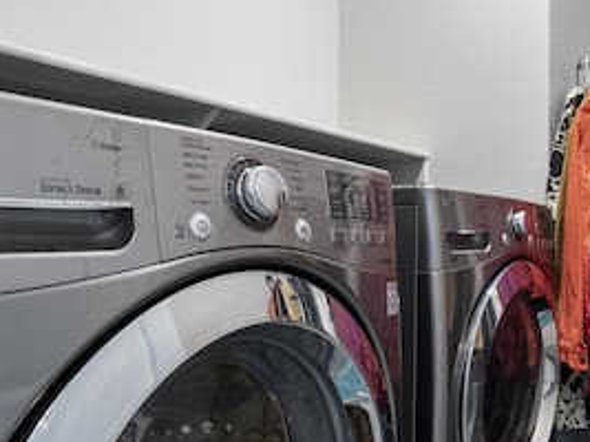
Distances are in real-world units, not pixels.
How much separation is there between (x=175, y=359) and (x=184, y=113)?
2.25ft

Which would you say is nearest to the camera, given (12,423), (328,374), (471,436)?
(12,423)

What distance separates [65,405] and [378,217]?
1.52 feet

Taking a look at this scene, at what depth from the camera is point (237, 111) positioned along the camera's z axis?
45.5 inches

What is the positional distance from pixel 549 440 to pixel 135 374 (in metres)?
0.99

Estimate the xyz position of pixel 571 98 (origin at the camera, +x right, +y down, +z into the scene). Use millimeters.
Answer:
(713, -321, 1426)

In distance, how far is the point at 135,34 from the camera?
1457 millimetres

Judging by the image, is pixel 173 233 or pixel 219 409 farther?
pixel 219 409

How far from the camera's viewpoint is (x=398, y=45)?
177 cm

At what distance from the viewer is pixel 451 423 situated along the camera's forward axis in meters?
0.96

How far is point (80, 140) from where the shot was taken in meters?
0.59

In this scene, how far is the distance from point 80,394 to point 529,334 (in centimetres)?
97

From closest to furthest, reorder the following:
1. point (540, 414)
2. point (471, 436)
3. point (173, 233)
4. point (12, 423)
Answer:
1. point (12, 423)
2. point (173, 233)
3. point (471, 436)
4. point (540, 414)

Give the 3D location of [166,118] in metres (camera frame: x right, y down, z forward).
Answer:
(-0.22, -0.19, 1.24)

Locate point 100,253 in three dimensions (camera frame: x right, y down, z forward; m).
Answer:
(-0.16, 0.03, 0.58)

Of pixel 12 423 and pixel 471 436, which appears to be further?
pixel 471 436

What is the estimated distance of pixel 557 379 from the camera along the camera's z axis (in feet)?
4.09

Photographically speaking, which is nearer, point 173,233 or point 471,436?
point 173,233

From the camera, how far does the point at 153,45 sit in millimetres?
1484

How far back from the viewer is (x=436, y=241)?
0.96 m

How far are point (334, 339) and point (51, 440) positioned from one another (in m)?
0.32

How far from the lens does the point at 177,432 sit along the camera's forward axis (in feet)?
2.56

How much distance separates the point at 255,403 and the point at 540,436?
71 centimetres
